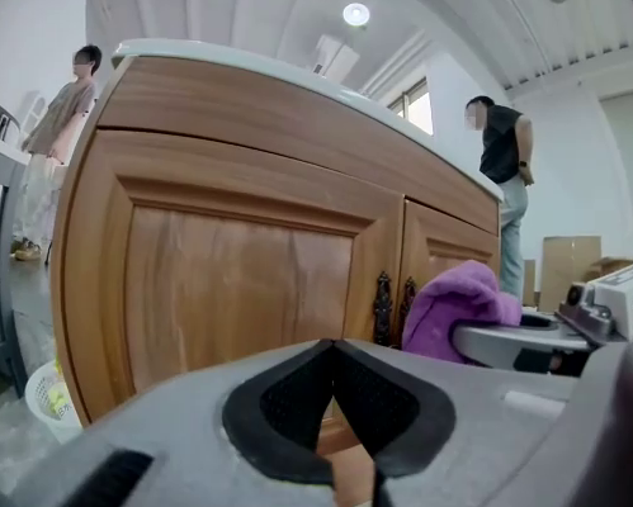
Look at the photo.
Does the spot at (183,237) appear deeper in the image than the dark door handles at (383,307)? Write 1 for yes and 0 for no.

0

